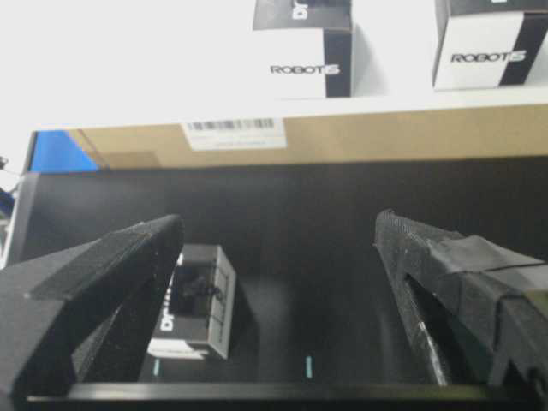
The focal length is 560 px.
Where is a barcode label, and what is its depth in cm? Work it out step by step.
Position in the image: (255, 133)
Edges: (186, 136), (284, 133)
Apparent size = √((284 − 186)² + (136 − 133)²) = 98 px
Physical size ≈ 6.8 cm
Distance from the camera = focal length × physical size / apparent size = 560 × 6.8 / 98 = 38.9 cm
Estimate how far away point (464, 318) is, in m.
0.116
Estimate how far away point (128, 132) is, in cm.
38.4
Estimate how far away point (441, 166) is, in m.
0.402
